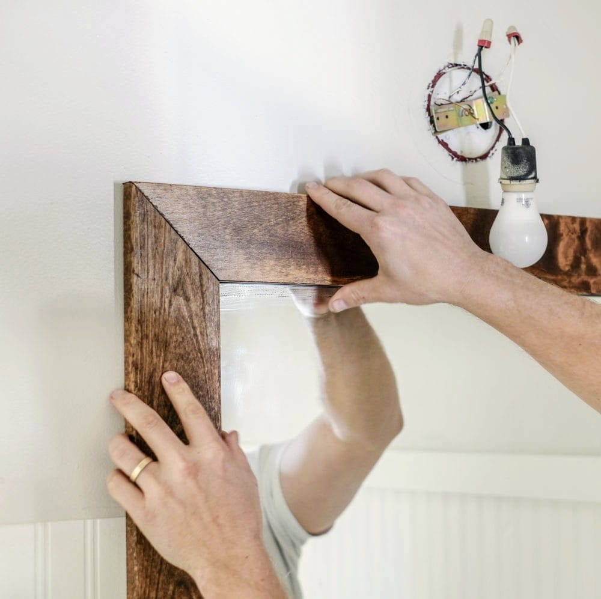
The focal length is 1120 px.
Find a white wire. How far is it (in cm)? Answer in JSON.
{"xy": [509, 86], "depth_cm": 123.0}
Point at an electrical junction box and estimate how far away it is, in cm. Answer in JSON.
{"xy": [468, 113], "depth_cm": 121.4}
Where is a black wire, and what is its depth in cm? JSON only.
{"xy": [486, 95], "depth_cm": 122.3}
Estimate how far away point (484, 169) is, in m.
1.250
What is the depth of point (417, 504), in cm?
117.7
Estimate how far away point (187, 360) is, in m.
1.044
